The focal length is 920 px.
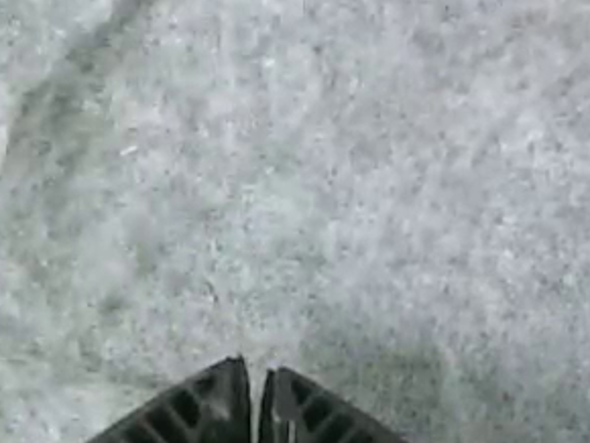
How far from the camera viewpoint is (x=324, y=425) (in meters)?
0.115

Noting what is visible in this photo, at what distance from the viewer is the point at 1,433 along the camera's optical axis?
0.148 m

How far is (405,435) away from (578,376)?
30 mm

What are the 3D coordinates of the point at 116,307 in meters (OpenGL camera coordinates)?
(-0.030, -0.014, -0.154)

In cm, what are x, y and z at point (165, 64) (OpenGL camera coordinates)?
(-2.3, 2.8, -16.4)

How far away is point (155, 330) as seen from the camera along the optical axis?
0.153 meters

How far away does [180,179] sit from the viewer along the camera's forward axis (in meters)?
0.159

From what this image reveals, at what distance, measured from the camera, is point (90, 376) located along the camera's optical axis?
0.150 m

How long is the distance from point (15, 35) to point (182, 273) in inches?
2.09

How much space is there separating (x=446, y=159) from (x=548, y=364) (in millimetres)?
38

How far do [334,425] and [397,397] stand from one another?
0.036 metres

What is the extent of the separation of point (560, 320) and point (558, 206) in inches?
0.76

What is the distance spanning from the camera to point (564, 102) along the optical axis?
0.161 m

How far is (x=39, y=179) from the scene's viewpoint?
0.159 metres

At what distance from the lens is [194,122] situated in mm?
161

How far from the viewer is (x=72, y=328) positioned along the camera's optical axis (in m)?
0.153

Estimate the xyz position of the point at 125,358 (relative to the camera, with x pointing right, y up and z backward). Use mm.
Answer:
(-28, -23, -151)
